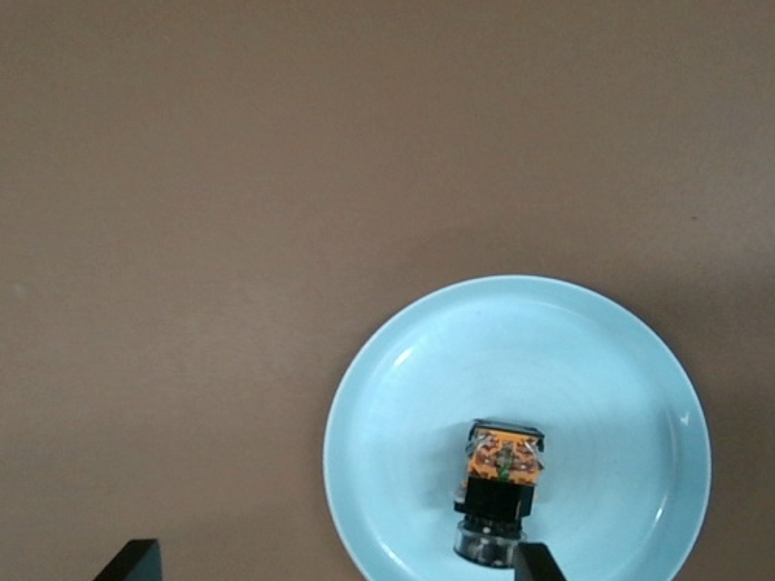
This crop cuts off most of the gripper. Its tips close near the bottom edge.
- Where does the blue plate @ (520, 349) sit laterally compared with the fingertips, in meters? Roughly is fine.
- right 0.08 meters
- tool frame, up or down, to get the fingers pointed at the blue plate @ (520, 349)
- up
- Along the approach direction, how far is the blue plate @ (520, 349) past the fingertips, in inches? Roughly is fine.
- 6 inches
